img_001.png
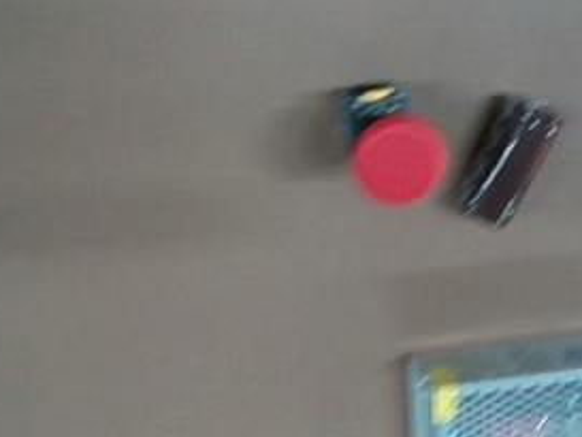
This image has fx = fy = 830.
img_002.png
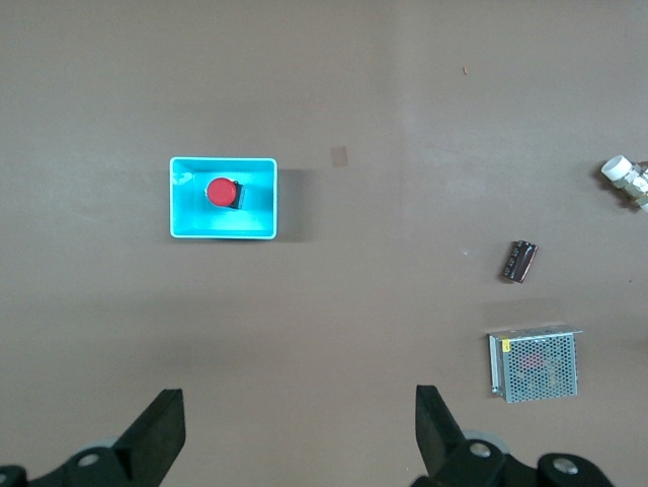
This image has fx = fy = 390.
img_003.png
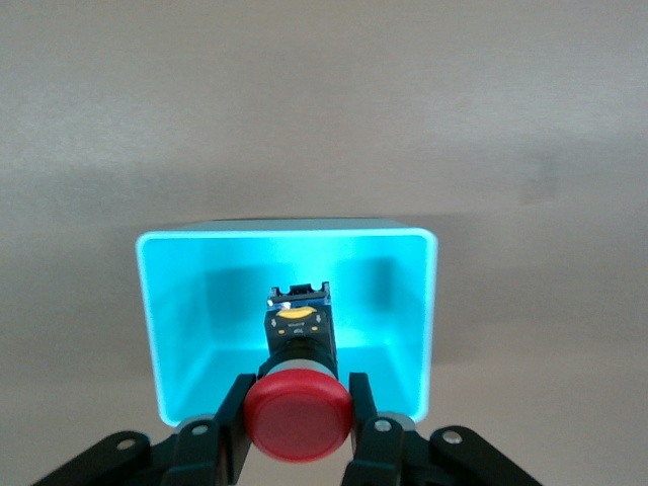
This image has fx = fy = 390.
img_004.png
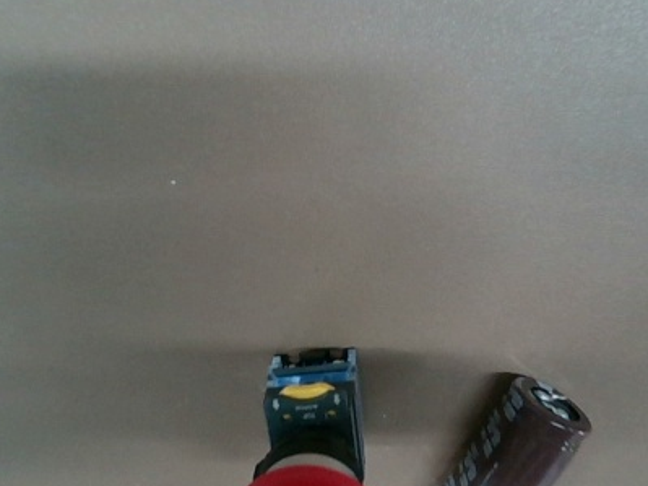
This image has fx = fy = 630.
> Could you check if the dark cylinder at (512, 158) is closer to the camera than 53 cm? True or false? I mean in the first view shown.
true
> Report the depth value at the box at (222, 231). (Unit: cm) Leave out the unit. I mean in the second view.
58.2
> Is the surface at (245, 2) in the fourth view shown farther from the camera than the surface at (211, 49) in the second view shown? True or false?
false
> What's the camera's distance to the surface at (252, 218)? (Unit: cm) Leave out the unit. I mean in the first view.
42.8
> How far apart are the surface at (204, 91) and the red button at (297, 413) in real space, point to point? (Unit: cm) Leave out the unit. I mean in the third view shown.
19.2
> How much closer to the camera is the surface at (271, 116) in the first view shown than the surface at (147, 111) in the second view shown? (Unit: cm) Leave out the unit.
17.7
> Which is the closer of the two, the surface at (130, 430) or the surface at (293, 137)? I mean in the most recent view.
surface at (293, 137)
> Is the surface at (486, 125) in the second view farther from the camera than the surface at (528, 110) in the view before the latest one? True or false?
true
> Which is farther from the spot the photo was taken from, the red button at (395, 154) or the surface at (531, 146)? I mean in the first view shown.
surface at (531, 146)
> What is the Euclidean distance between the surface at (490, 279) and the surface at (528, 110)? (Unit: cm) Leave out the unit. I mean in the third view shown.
11.1
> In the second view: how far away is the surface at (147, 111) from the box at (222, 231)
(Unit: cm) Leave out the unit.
21.5
